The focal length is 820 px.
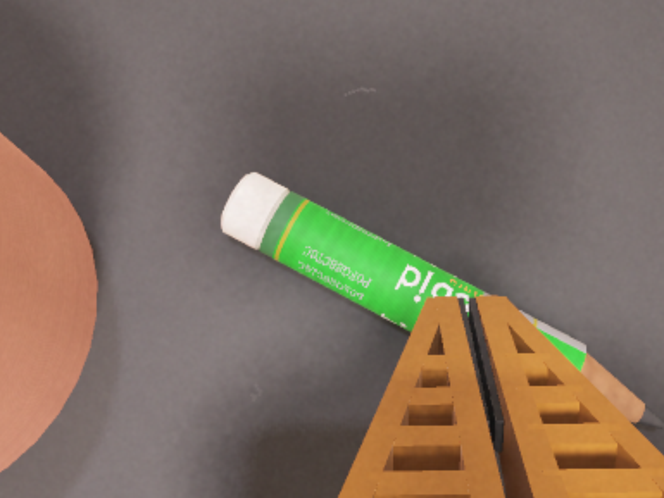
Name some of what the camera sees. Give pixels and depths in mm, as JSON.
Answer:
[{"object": "marker", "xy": [378, 271], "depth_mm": 165}]

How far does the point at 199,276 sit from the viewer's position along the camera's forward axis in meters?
0.179

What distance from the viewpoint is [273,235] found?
0.548ft

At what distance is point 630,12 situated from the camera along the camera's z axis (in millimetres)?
192

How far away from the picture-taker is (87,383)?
0.174 meters

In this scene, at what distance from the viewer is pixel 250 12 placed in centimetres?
19.1

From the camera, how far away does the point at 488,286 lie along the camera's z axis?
179 mm

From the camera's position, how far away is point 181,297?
0.178 metres

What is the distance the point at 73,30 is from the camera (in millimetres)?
190
